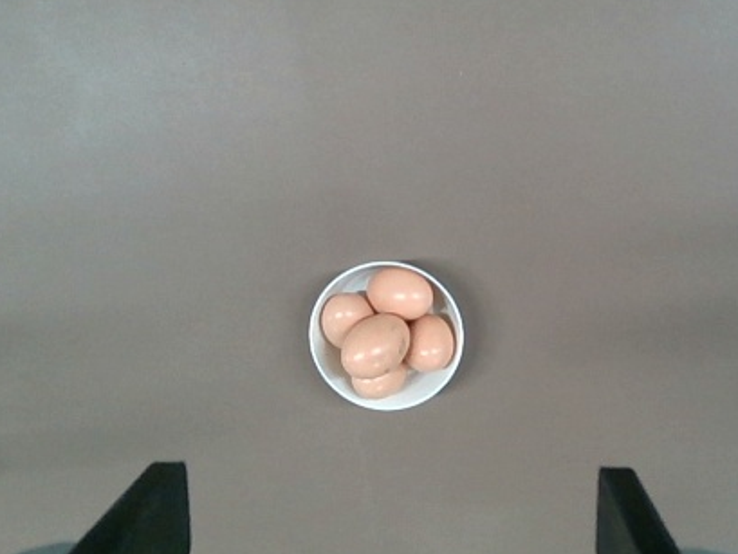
How far away from the viewer does the point at (648, 479) sit? Approximately 59.8 cm.
Which is at less depth: the point at (415, 42) or the point at (129, 439)? The point at (415, 42).
At what distance from the camera does the point at (9, 419) appear? Approximately 65.8 cm.
